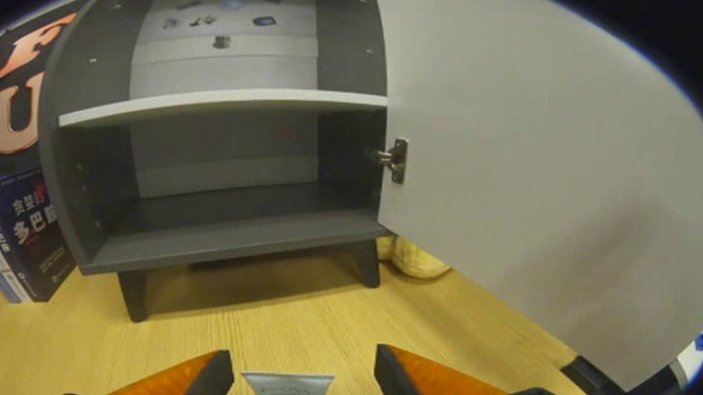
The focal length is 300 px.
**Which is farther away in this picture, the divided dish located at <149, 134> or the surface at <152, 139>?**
I don't see a divided dish.

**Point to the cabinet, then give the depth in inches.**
<75, 149>, 9.4 inches

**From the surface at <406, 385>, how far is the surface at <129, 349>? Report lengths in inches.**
12.8 inches.

